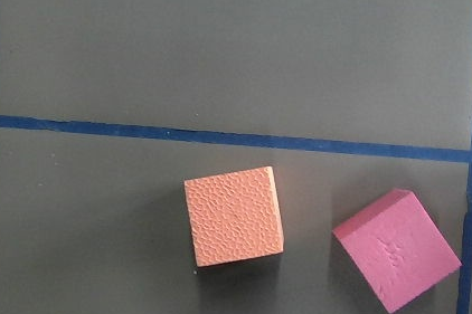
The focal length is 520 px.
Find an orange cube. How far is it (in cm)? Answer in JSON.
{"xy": [233, 207], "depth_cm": 35.2}
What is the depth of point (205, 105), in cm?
41.3
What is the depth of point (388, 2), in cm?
40.8
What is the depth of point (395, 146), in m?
0.409
